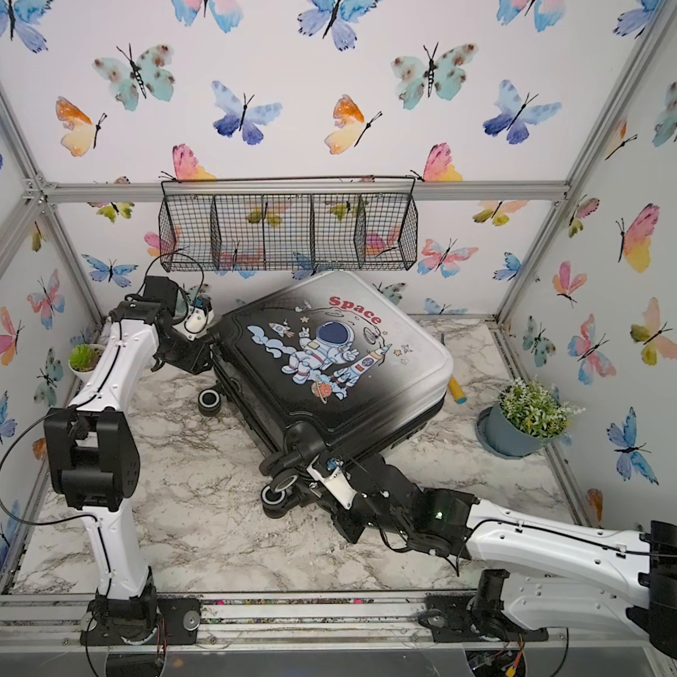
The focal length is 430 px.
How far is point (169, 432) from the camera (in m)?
1.001
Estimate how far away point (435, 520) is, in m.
0.568
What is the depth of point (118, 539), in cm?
57.5
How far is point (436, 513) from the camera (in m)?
0.574
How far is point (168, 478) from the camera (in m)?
0.932
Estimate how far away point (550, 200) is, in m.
0.975
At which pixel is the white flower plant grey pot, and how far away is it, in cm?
(528, 414), 84.6 cm
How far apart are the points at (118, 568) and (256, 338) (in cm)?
46.8
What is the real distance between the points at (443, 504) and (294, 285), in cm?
57.9
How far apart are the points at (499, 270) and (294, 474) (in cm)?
83.2
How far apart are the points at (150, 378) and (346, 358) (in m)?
0.530
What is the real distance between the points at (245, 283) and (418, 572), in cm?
79.7
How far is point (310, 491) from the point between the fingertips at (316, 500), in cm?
2.2
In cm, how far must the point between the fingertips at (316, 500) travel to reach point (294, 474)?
9.3
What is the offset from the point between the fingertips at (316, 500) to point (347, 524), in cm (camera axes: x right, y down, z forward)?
4.1, 0.5, -9.7
